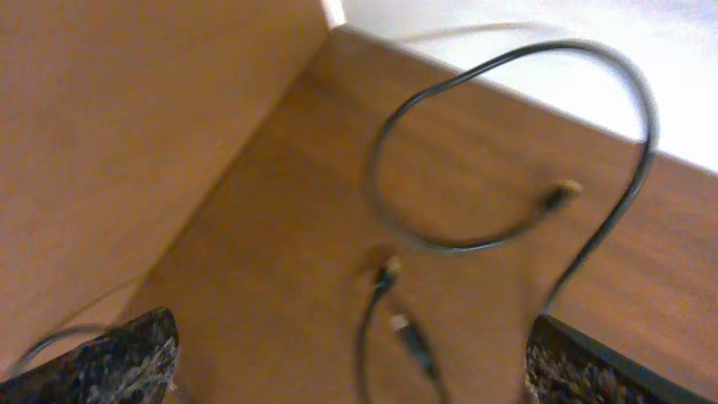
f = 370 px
Q1. Estimate how far from the lens point [74, 75] is. Give it in cm. Format: JSON
A1. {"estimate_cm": 24}

Q2. If you measured straight from point [539, 181] to point [590, 273] with a ruler, what would you get (cm)? Format: JSON
A2. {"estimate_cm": 9}

Q3. is the camera less than 50 cm away from point [33, 210]
Format: JSON
A3. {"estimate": true}

Q4. So how far away from us is point [304, 328] in this picture (cm)? Format: JSON
A4. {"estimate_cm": 31}

Q5. What's the camera's distance to point [107, 168] (cm)? Format: JSON
A5. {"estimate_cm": 29}

